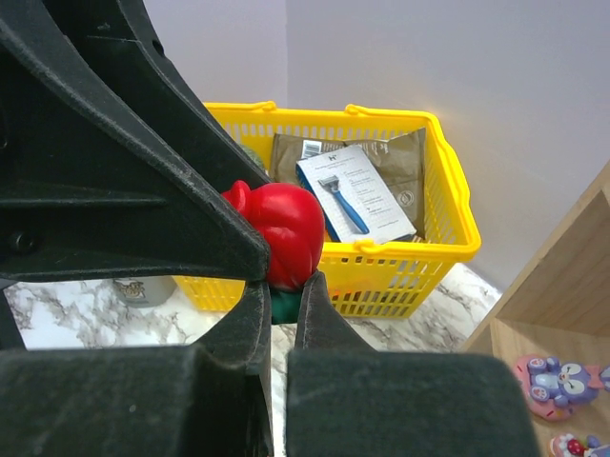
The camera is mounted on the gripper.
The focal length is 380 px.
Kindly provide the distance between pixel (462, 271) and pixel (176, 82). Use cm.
Best guess: 71.1cm.
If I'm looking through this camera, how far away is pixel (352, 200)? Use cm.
It's 57.7cm away.
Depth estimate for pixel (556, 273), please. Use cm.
I'd estimate 35.7cm.
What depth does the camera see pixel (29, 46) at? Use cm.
Around 8.5cm.
